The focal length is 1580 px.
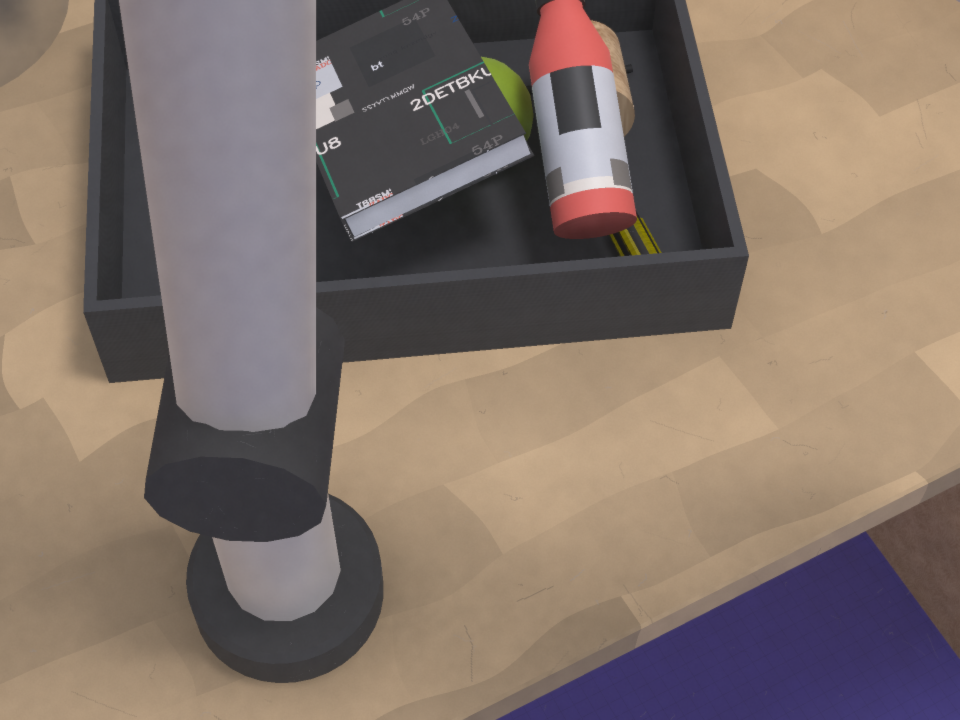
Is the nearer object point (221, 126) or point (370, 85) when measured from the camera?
point (221, 126)

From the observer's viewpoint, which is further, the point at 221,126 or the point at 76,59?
the point at 76,59

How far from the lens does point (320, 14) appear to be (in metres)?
1.06

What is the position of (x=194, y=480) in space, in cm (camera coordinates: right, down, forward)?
(-12.2, 5.1, 67.4)

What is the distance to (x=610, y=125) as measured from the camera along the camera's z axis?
3.052ft

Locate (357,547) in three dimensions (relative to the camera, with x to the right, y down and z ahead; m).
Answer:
(-0.066, 0.101, 0.852)

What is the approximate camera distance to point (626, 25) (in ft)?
3.61

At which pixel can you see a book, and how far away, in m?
(407, 115), 0.942 m

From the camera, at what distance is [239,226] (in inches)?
21.44

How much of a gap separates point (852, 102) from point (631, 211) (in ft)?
0.78

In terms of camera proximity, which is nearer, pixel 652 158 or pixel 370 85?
pixel 370 85

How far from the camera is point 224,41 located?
46.9 centimetres

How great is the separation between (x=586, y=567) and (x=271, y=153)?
429 mm

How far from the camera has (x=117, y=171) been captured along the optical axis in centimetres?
100.6

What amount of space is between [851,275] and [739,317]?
0.08 metres

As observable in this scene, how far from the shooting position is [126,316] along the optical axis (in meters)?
0.90

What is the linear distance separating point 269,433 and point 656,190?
43.8 cm

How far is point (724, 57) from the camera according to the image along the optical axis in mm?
1096
